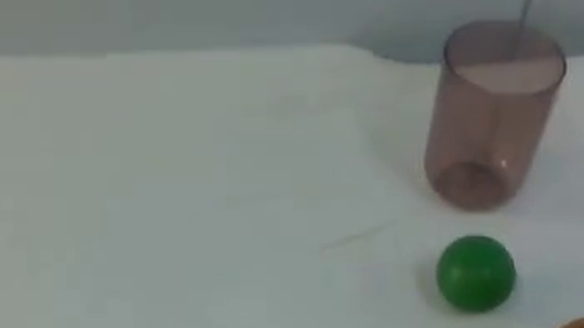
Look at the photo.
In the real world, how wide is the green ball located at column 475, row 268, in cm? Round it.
My estimate is 4 cm.
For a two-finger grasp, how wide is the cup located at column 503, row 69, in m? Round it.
Just about 0.07 m.
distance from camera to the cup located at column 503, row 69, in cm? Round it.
It's about 64 cm away.
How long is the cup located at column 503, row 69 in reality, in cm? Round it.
It measures roughly 12 cm.
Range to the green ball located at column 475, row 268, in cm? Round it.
The camera is 59 cm from the green ball located at column 475, row 268.
